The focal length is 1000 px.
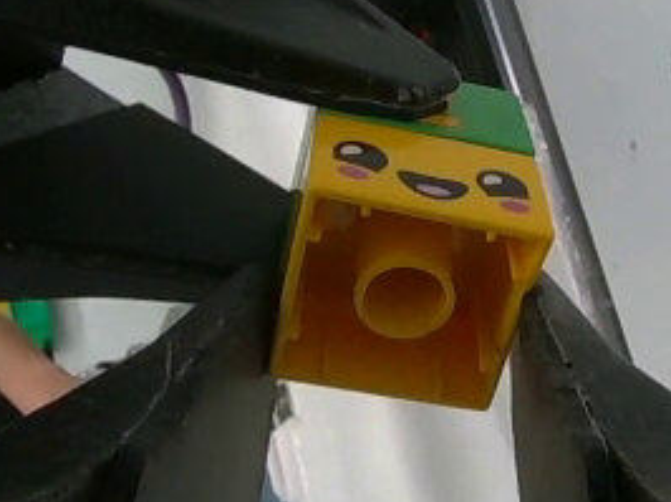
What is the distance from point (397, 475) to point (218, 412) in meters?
0.581

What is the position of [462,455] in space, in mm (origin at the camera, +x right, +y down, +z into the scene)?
(72, 114, 563)

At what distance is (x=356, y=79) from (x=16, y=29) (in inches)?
1.72

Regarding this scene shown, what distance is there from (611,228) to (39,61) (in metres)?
0.258

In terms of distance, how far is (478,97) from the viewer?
0.487ft

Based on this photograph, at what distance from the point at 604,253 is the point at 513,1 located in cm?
12.3

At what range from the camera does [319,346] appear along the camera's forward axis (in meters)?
0.142

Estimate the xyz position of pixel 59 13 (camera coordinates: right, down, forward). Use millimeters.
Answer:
(-34, -30, 125)

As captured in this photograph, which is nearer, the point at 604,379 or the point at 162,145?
the point at 604,379

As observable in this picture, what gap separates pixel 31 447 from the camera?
0.084 m

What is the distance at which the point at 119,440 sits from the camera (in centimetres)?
8.6

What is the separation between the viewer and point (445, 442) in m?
0.586

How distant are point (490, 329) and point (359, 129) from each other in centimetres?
3.3

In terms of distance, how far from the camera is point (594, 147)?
38.5cm

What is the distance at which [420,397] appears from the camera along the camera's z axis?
0.465 ft

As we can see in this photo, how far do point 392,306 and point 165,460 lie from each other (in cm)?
5.7

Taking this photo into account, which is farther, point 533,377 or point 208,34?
point 208,34

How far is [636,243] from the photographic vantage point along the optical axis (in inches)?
14.52

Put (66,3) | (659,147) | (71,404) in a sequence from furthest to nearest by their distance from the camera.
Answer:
1. (659,147)
2. (66,3)
3. (71,404)

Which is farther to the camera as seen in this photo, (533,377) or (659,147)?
(659,147)

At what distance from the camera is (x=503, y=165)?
13.3 cm

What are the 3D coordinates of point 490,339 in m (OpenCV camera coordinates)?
(0.022, 0.012, 0.137)

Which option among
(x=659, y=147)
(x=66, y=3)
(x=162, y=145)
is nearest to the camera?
(x=66, y=3)
